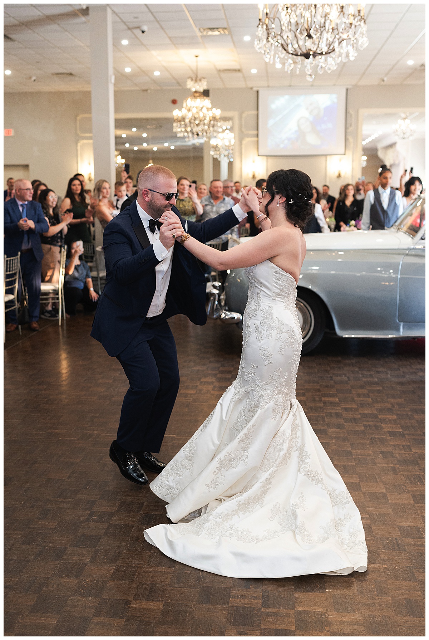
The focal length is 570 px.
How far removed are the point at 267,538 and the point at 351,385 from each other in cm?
274

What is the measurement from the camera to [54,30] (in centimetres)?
1047

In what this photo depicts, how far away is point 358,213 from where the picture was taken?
11.2m

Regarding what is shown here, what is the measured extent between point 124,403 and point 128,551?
0.85 meters

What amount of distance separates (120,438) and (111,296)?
84 centimetres

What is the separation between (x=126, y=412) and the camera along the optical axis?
3225mm

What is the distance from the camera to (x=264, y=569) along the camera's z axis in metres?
2.40

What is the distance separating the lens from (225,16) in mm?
9867

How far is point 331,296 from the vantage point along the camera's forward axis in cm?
564

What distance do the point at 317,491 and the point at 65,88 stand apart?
1574 centimetres

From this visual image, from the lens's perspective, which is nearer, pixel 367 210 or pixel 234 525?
pixel 234 525

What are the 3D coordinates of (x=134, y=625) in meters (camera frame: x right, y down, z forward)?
(-0.30, 1.14, 2.12)

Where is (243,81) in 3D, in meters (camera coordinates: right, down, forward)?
(0.77, -6.38, 15.16)

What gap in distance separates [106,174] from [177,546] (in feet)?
27.5

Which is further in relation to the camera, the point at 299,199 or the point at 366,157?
the point at 366,157

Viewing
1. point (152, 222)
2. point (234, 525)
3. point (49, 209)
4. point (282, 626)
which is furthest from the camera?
point (49, 209)

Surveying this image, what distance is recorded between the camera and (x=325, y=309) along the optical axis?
585cm

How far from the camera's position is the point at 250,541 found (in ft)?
8.20

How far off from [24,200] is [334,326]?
4.22 meters

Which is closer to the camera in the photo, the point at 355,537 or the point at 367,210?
the point at 355,537

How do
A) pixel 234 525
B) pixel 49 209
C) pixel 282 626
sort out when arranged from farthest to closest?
pixel 49 209 → pixel 234 525 → pixel 282 626

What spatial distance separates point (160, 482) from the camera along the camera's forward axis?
2.99 m

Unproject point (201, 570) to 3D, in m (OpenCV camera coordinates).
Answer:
(-0.06, 1.08, 2.45)
